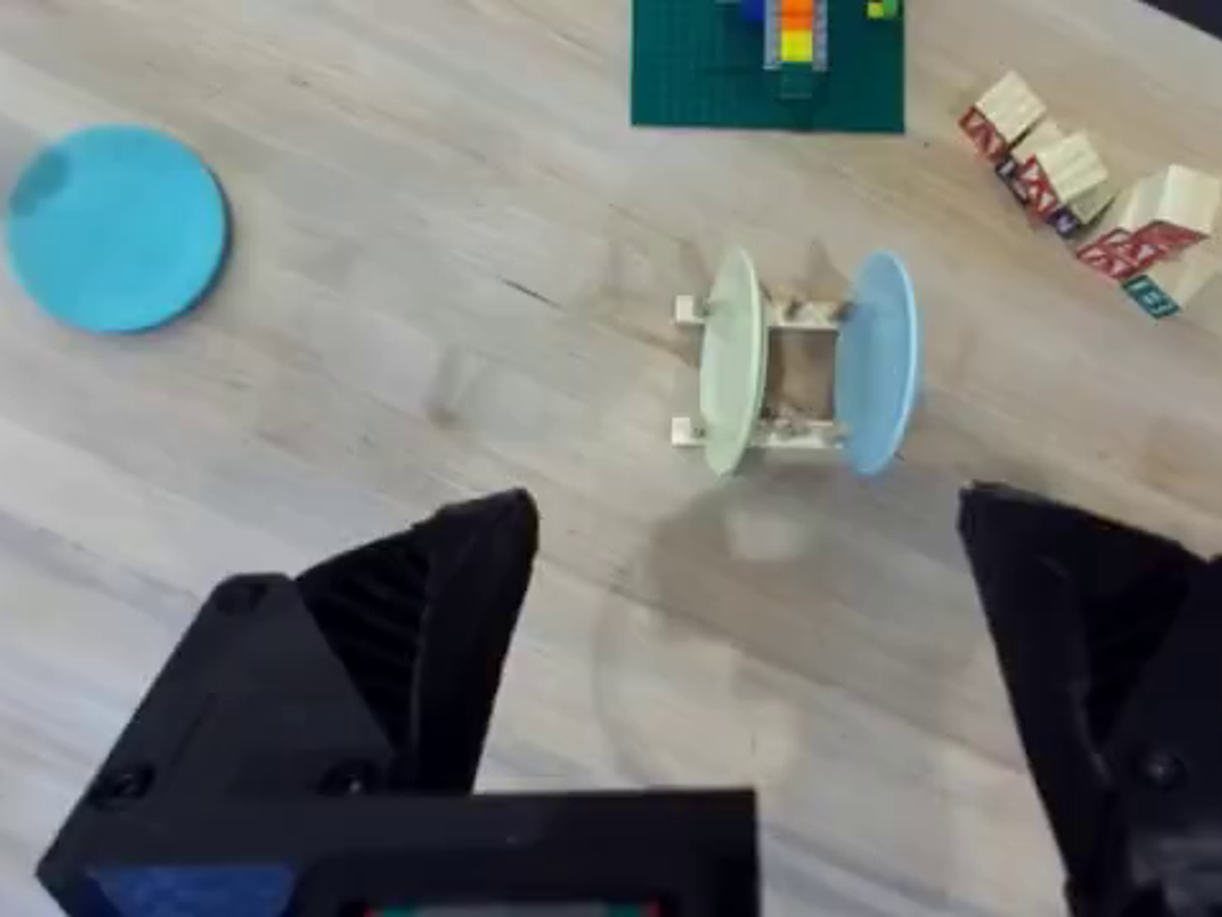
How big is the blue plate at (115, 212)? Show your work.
Real size ≈ 11.7 cm
Opposite edges: (8, 229), (227, 229)
Size in pixels = 227 - 8 = 219 px
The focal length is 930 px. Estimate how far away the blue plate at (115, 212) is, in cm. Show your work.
Depth = focal length × real size / size in pixels = 930 × 11.7 / 219 = 49.7 cm
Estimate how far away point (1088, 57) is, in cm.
55.9
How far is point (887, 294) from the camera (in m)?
0.457
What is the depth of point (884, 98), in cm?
54.7
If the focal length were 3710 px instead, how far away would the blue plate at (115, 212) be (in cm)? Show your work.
Depth = focal length × real size / size in pixels = 3710 × 11.7 / 219 = 198.2 cm
